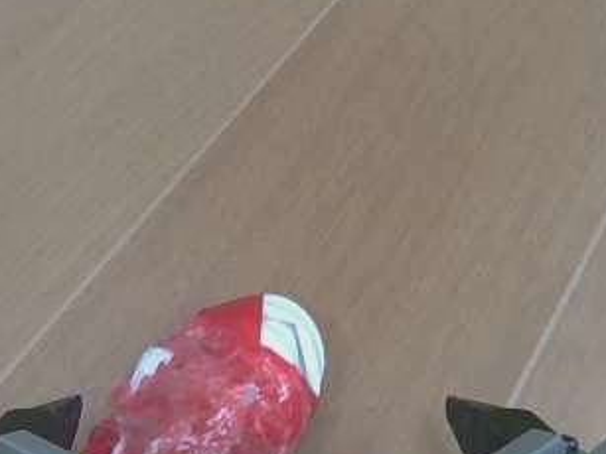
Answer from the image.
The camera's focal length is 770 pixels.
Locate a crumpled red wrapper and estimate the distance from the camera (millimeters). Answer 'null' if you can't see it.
(202, 395), 210 millimeters
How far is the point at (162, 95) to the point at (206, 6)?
Roughly 53 millimeters
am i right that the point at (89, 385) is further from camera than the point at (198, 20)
No
